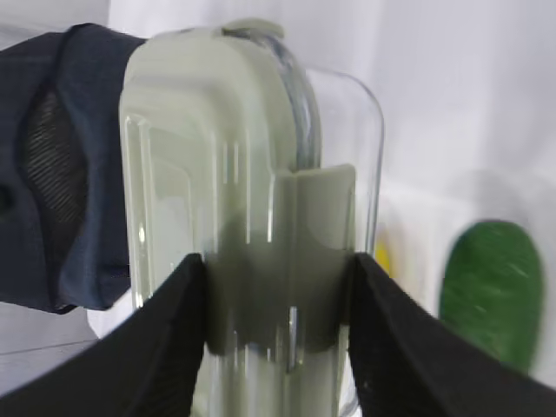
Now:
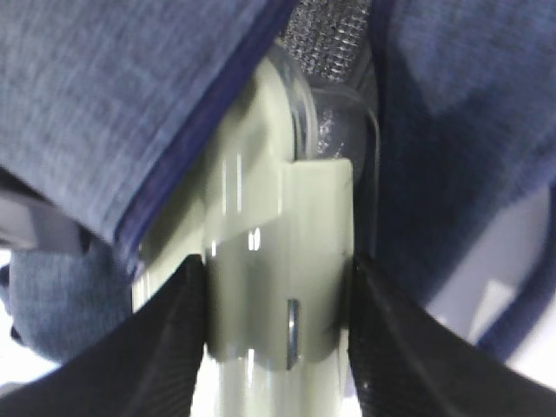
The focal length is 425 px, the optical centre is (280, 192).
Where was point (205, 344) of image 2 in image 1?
moved
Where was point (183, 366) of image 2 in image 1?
on the gripper
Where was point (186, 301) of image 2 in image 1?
on the gripper
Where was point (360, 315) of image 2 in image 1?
on the gripper
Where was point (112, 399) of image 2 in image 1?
on the gripper
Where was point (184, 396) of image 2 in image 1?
on the gripper
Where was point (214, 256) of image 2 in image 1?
moved
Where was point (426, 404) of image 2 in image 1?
on the gripper
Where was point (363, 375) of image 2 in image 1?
on the gripper
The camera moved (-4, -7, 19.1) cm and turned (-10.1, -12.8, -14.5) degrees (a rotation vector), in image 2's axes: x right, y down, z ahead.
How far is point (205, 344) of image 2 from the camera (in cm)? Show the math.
Same point in image 1: it moved, so can't triangulate
Depth ~ 10.9 cm
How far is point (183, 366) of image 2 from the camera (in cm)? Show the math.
Same point in image 1: it moves with the camera, so can't triangulate
Depth ~ 8.7 cm
